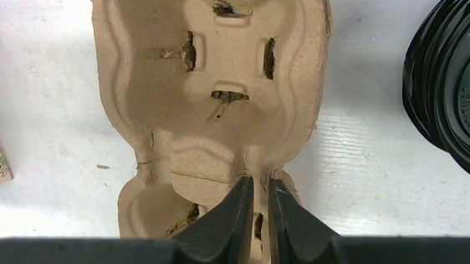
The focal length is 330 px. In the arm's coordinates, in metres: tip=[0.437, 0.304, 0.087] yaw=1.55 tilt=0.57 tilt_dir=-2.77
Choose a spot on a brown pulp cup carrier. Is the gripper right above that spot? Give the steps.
Brown pulp cup carrier: pixel (212, 32)
Going straight down, the gripper lands at: (261, 180)
Gap right in the picture ≈ -0.037 m
Gap up in the picture ≈ 0.064 m
Picture right, in the arm's axes = (cos(yaw), sin(yaw)) = (cos(1.55), sin(1.55)) = (0.021, 1.000)
Picture up, in the arm's axes = (-sin(yaw), cos(yaw)) = (-1.000, 0.021)
Move = gap right · picture right + gap up · picture up = -0.037 · (0.021, 1.000) + 0.064 · (-1.000, 0.021) = (-0.065, -0.036) m
New position = tip + move = (0.437, 0.304) + (-0.065, -0.036) = (0.372, 0.268) m
Distance to move = √((-0.065)² + (-0.036)²) = 0.074 m
Lined up (within 0.02 m)? 0.074 ≥ 0.02, so no
